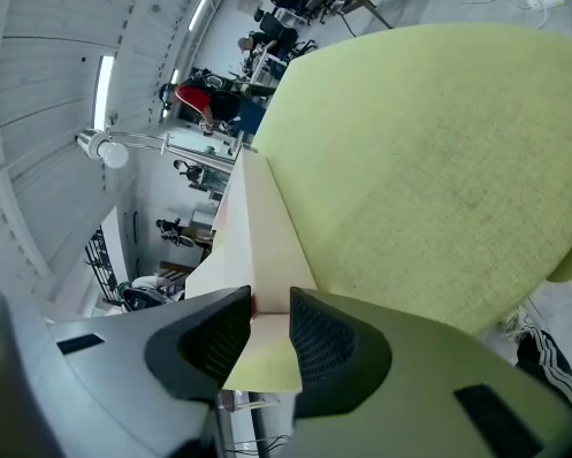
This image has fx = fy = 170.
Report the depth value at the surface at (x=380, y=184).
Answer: 11cm
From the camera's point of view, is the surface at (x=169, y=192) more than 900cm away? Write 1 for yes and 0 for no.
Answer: 0
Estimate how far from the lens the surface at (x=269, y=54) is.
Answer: 198cm
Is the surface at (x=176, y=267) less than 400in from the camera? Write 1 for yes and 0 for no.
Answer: 1
